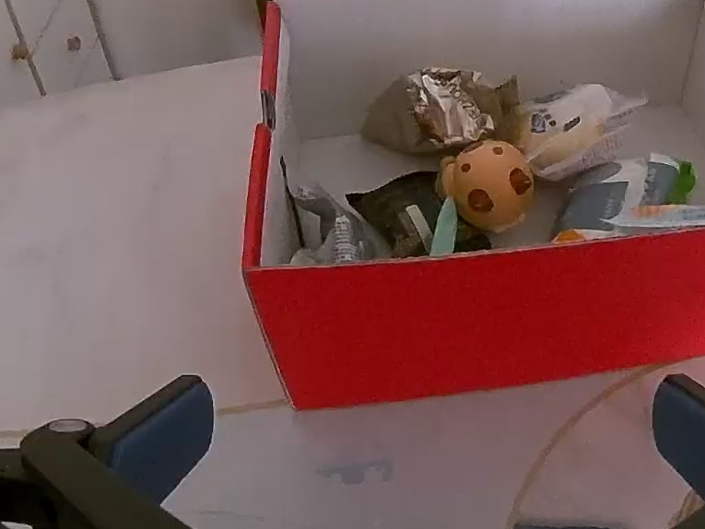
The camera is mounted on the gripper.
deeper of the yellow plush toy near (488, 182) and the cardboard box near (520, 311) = yellow plush toy
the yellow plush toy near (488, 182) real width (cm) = 4.1
